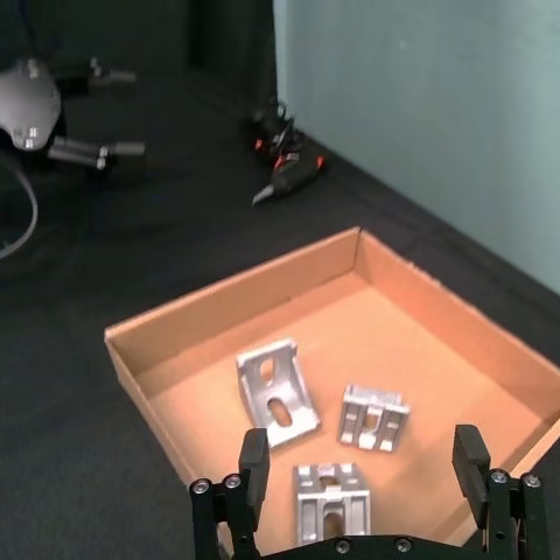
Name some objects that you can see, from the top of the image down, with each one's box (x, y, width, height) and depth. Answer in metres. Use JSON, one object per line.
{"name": "silver metal bracket", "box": [237, 338, 83, 110], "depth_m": 0.277}
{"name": "silver metal bracket", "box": [338, 384, 73, 68], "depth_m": 0.264}
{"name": "silver metal bracket", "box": [294, 463, 77, 83], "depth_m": 0.209}

